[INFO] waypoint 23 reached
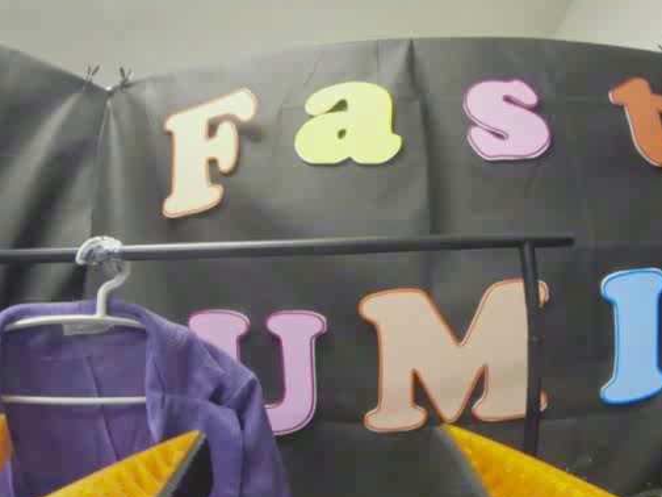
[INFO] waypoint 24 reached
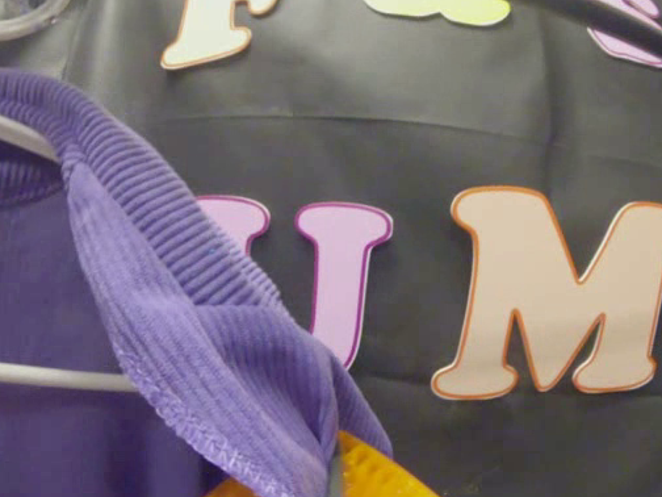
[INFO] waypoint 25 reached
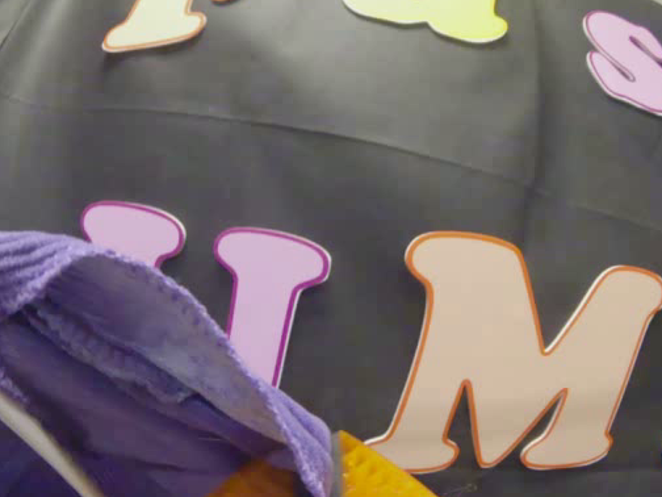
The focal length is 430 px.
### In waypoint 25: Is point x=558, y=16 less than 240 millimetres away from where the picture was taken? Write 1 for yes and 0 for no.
0

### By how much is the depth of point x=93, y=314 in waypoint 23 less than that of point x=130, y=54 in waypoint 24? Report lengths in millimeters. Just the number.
264

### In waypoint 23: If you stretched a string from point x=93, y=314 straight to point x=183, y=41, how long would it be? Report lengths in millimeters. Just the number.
1448

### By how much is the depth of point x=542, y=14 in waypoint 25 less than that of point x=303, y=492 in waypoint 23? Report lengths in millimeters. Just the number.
201

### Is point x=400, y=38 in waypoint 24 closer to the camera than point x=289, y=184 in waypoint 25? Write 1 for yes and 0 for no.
0

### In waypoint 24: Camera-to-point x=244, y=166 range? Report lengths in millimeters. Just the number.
551

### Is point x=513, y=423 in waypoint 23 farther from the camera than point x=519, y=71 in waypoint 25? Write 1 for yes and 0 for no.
1

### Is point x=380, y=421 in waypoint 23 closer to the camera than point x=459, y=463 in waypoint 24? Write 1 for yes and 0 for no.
0

